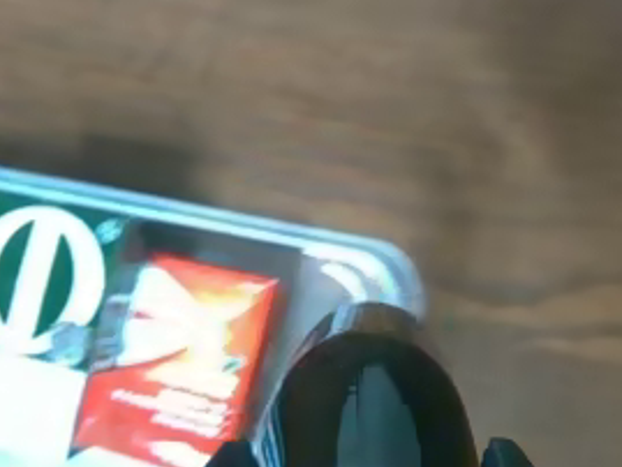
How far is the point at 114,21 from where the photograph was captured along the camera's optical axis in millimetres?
361

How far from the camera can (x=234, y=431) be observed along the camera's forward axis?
0.311 meters

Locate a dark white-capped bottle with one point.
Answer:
(366,408)

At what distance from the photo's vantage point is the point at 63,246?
0.301 meters

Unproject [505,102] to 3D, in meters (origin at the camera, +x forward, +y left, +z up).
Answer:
(0.340, -0.090, 0.060)

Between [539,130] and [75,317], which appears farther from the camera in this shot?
[539,130]

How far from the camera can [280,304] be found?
13.77 inches

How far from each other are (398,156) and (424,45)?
2.08 inches

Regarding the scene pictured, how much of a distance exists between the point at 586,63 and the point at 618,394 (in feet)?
0.501

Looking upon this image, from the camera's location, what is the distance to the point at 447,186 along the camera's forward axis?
0.342 metres

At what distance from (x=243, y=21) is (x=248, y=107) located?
40 millimetres

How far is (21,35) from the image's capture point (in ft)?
1.199

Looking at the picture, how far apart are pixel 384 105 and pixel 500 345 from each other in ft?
0.404

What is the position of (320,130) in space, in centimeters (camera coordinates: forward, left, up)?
(34.9, -0.5, 4.8)

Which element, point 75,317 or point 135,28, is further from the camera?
point 135,28

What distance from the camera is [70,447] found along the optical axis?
32.7 centimetres

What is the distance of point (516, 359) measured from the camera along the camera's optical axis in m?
0.339
